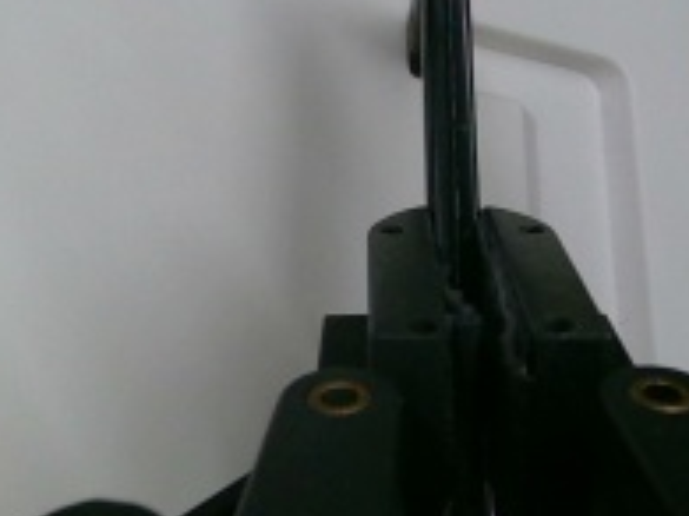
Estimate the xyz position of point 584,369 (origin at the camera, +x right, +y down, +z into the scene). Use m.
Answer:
(0.024, 0.011, 0.074)

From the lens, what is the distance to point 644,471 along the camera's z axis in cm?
6.0

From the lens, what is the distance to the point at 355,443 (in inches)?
2.55

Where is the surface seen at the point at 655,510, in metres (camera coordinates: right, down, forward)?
(0.024, 0.019, 0.058)

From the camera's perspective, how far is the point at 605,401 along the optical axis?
2.69 inches

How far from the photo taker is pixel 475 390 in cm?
9.0

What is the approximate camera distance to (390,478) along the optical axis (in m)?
0.060

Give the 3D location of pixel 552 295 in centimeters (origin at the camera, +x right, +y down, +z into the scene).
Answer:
(2.3, 0.4, 8.2)

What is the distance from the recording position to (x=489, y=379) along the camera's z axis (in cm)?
8.7

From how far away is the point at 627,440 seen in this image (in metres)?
0.063

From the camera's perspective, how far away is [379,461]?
62 millimetres

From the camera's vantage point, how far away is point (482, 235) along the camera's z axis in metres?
0.104
